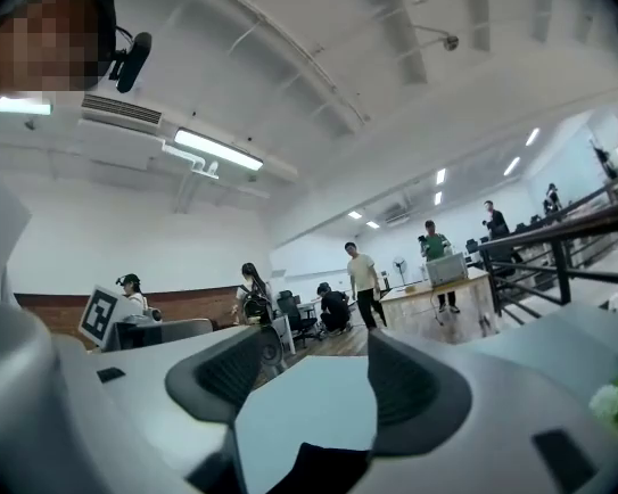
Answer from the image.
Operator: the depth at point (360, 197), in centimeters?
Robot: 251.2
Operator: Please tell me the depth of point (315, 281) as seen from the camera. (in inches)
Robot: 193.9
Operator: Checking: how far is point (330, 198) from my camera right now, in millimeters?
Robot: 2851
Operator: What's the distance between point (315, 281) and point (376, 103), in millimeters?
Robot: 4383
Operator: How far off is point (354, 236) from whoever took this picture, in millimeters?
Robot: 5554
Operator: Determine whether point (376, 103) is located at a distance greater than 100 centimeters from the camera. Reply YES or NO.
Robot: YES
